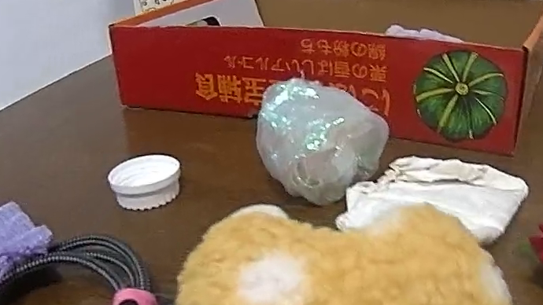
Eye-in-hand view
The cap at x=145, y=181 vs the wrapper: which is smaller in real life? the cap
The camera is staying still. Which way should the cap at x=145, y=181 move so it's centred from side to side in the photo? right
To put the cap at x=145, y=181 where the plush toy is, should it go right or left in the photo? right
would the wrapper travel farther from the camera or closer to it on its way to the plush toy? closer
